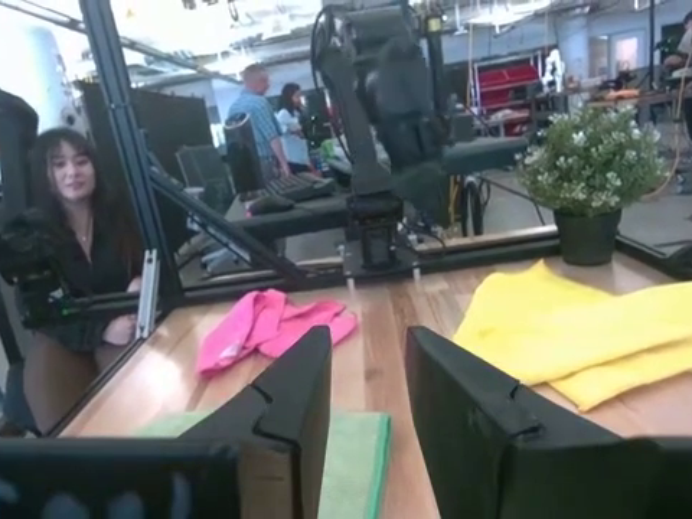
farther from camera: the surface at (678, 35) or the surface at (588, 136)? Tell me briefly.
Answer:
Looks like the surface at (678, 35).
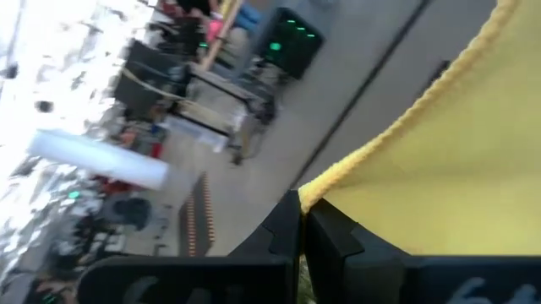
farther from camera: the surface at (90, 13) or the surface at (385, 29)? Tell me briefly.
Answer:
Looks like the surface at (90, 13).
